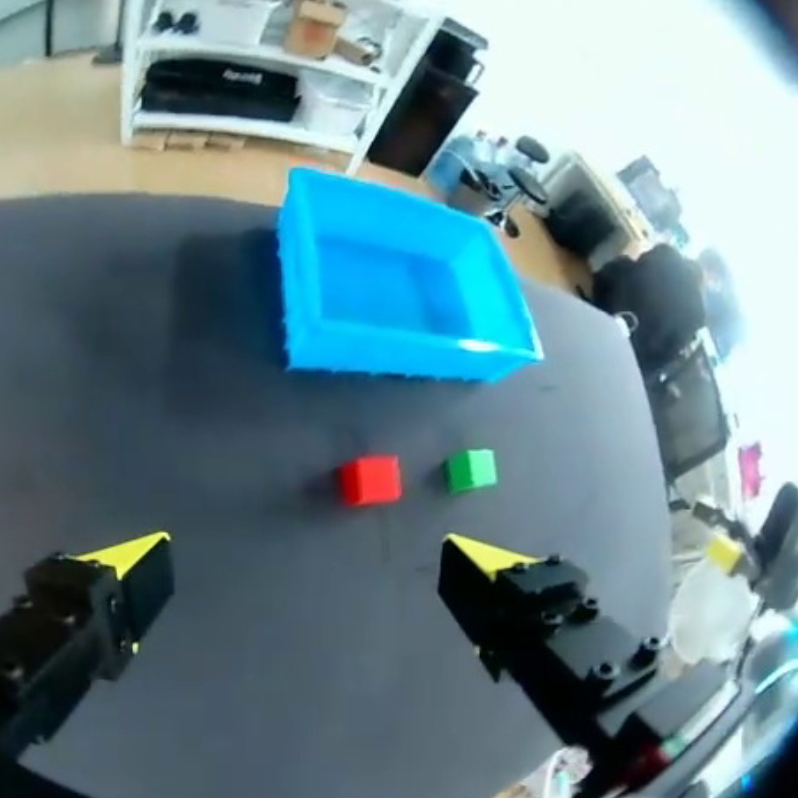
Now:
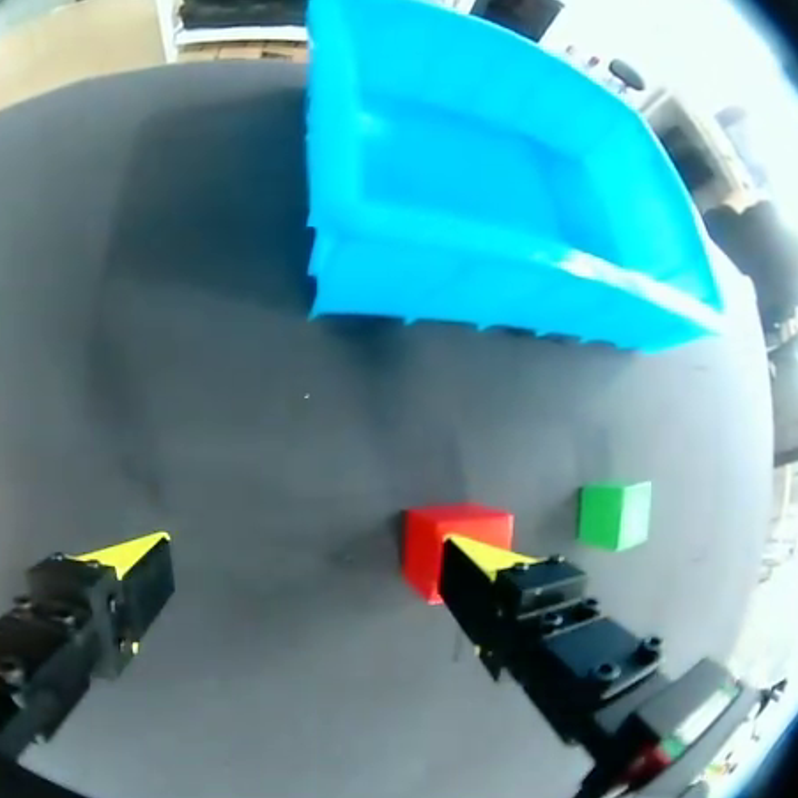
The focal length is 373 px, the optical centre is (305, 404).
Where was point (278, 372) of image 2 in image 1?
[273, 397]
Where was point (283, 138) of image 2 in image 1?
[267, 266]
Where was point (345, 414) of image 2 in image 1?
[307, 417]
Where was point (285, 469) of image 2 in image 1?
[279, 444]
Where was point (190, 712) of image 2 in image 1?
[228, 604]
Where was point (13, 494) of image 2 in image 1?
[110, 465]
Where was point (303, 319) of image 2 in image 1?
[275, 369]
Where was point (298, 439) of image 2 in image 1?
[284, 429]
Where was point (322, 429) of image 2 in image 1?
[296, 424]
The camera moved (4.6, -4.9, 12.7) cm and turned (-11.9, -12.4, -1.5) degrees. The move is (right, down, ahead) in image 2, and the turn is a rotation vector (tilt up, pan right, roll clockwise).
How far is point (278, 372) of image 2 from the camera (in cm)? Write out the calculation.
Match in image 1: (273, 397)
Lens distortion: small
Corrected for the turn = (273, 397) rotated by (11.9, 12.4, 1.5) degrees = (356, 318)
Parallax in x = 356 - 278 = 78 px
Pixels from centre = 356 - 305 = 51 px
Depth = (focal length · move right - pixels from centre · move ahead) / parallax = (373 · 4.6 - 51 · 12.7) / 78 = (1715.8 - 647.7) / 78 = 1068.1 / 78 = 13.7 cm
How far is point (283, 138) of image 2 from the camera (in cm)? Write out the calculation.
Match in image 1: (267, 266)
Lens distortion: too large to triangulate
Estimated depth ≈ 15.2 cm
